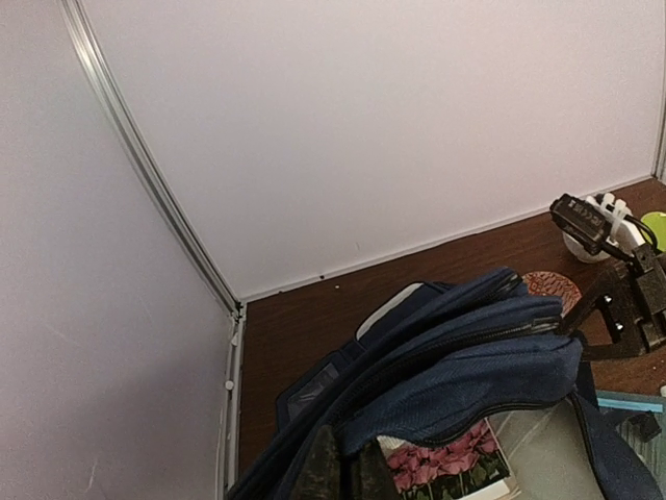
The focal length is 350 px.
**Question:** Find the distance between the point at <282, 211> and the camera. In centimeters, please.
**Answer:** 66.2 cm

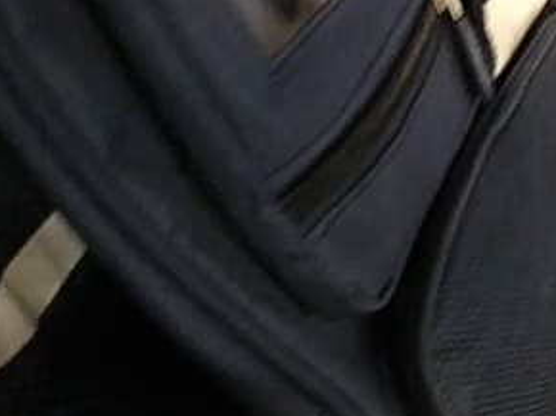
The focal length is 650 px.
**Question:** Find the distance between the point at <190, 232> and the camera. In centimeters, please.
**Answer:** 11.7 cm

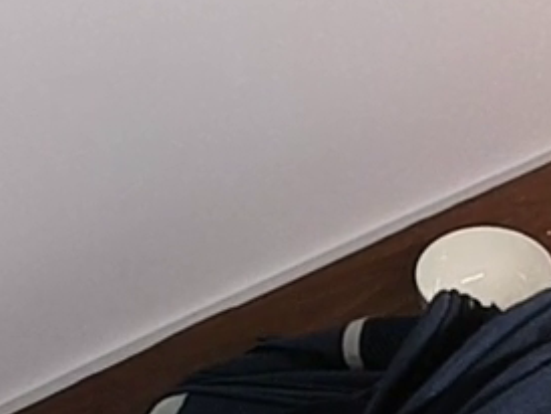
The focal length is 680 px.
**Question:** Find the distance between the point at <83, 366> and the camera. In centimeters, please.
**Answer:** 64.1 cm

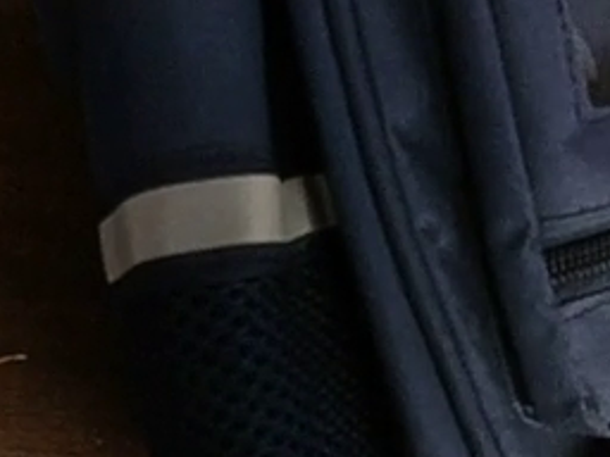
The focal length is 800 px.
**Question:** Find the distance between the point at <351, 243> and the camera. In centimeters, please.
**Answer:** 12.8 cm

